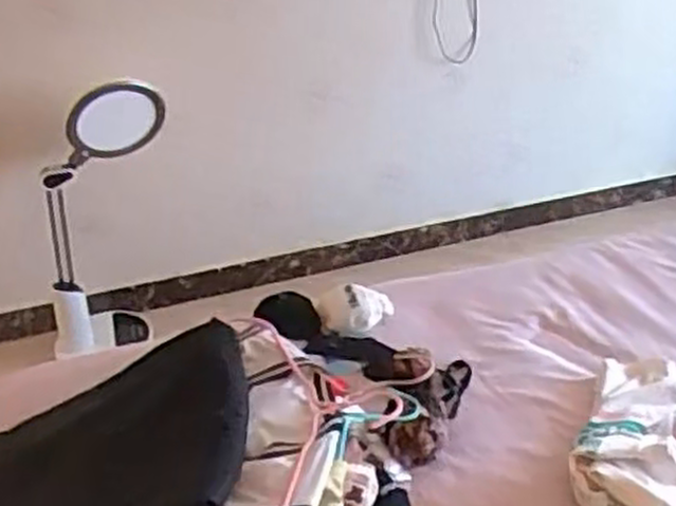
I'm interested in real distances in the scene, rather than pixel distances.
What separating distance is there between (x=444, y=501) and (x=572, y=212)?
1412mm

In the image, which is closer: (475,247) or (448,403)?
(448,403)

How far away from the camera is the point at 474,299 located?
49.83 inches

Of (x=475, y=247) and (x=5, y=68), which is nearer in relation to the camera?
(x=5, y=68)

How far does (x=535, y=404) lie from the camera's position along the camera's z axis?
109.1 centimetres

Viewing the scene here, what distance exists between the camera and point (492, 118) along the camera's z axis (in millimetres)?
2046

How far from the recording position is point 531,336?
120.1 cm

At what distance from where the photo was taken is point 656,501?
2.877 ft

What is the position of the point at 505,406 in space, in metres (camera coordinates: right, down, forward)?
(0.230, 0.203, 1.102)

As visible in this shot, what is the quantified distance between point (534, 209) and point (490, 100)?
355 millimetres

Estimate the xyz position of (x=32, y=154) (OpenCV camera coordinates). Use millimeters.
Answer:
(-623, -217, 1838)

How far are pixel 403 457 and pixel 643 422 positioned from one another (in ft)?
1.00

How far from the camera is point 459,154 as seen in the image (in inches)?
81.44

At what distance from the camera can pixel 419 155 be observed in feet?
6.73

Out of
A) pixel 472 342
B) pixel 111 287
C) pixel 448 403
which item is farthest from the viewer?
pixel 111 287

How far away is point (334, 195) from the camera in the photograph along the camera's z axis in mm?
2056

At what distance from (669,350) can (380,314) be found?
0.42 metres

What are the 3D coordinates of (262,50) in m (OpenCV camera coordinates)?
(-0.157, -0.456, 1.831)

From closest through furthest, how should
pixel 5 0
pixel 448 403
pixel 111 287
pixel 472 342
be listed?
1. pixel 448 403
2. pixel 472 342
3. pixel 5 0
4. pixel 111 287

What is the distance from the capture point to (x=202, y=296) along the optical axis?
2.04 meters

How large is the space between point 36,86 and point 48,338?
0.57 meters

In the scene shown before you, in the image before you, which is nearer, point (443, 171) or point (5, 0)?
point (5, 0)

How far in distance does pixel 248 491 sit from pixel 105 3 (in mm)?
1166
